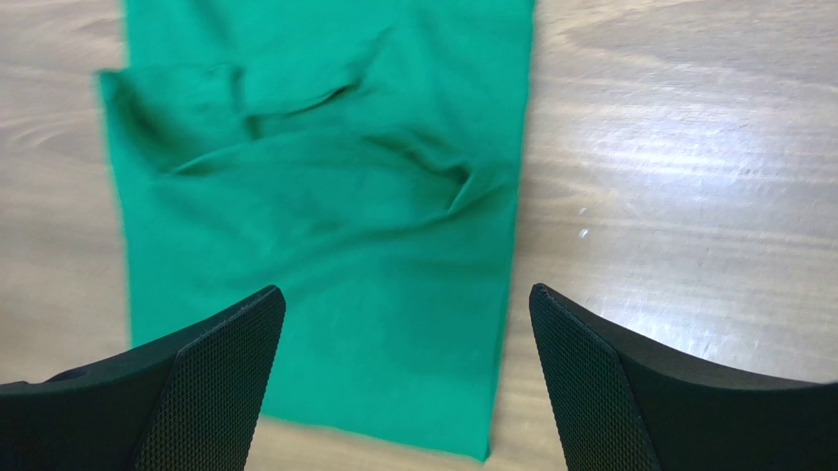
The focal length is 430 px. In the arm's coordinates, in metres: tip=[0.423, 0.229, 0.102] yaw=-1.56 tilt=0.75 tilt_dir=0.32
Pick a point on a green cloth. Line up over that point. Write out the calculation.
Green cloth: at (315, 116)
Spot straight below the gripper: (454, 252)
Error right in the image ≈ -0.078 m
Error up in the image ≈ 0.074 m
Image right, in the arm's axes = (cos(yaw), sin(yaw)) = (cos(-1.56), sin(-1.56)) = (0.011, -1.000)
Image up, in the arm's axes = (-sin(yaw), cos(yaw)) = (1.000, 0.011)
Move = error right × image right + error up × image up = -0.078 × (0.011, -1.000) + 0.074 × (1.000, 0.011) = (0.073, 0.079) m
Goal = tip + move = (0.423, 0.229) + (0.073, 0.079) = (0.496, 0.308) m
Distance to move = √(0.073² + 0.079²) = 0.108 m
Lined up to begin with (within 0.02 m)? 0.108 ≥ 0.02, so no
